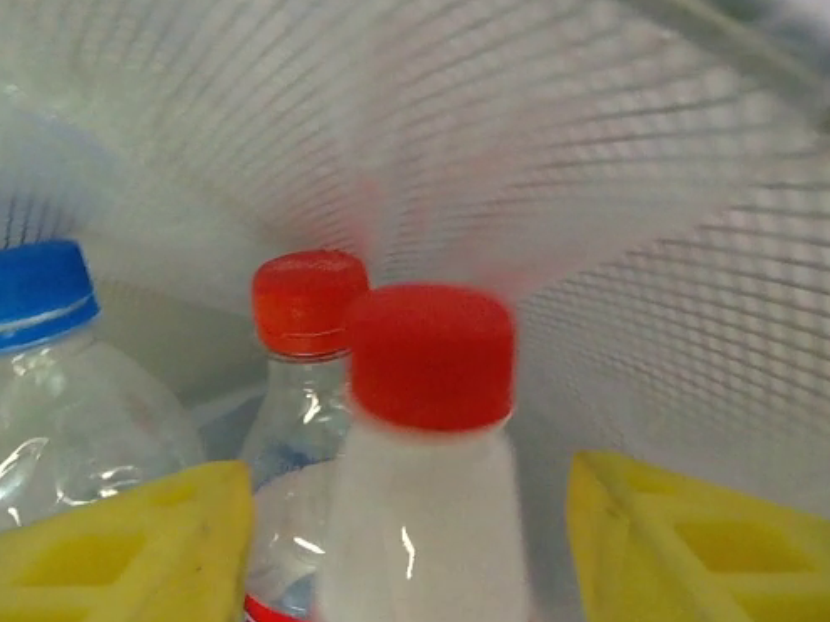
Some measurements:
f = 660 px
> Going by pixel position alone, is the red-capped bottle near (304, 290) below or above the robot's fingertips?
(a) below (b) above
(b) above
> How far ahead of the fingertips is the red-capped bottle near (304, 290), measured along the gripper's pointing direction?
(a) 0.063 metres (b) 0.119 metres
(a) 0.063 metres
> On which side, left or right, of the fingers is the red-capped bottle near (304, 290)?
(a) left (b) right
(a) left
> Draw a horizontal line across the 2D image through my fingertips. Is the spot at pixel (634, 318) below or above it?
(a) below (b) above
(b) above
